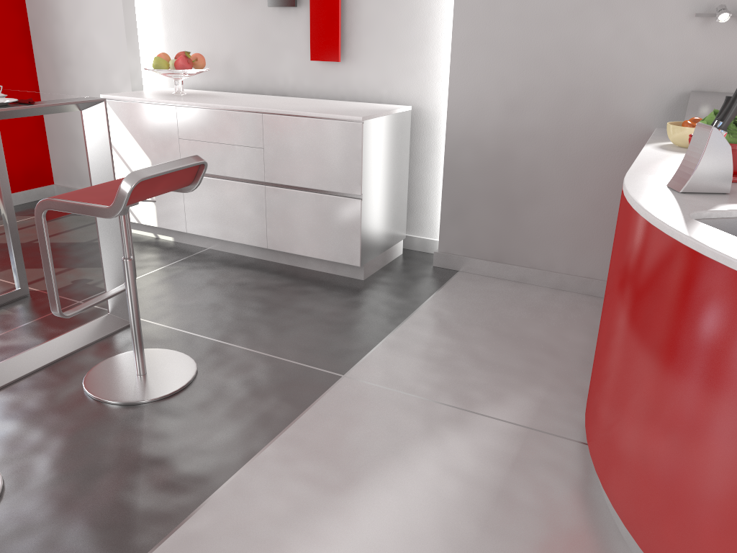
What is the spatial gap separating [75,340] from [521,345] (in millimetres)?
1913

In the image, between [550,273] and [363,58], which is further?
[363,58]

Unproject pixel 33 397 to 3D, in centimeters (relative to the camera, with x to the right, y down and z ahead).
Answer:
(-122, 44, 233)

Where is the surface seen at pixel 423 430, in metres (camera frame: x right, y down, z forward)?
(0.19, 0.53, 2.19)

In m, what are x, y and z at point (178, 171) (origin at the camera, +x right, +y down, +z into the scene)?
(-0.65, -0.36, 2.18)

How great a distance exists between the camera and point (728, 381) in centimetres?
126

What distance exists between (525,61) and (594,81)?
0.35 meters

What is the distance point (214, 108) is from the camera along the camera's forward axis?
3.55 meters

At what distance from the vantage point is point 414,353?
2.71m

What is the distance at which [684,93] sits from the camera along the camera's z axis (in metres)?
2.89

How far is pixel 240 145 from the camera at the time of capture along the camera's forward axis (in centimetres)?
354

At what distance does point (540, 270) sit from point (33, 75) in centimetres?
393

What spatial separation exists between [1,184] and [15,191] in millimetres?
2041

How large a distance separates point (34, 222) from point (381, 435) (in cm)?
335

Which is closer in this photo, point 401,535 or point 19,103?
point 401,535

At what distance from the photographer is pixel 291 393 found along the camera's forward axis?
7.86 ft

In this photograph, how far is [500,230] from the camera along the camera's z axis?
3.49 metres

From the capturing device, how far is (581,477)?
6.49 ft

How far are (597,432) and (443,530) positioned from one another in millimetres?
531

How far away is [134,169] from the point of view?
13.0 feet

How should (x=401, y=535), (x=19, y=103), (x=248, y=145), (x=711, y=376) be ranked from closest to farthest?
(x=711, y=376) < (x=401, y=535) < (x=19, y=103) < (x=248, y=145)

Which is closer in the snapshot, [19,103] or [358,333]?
[19,103]

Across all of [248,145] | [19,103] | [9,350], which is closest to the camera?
[19,103]
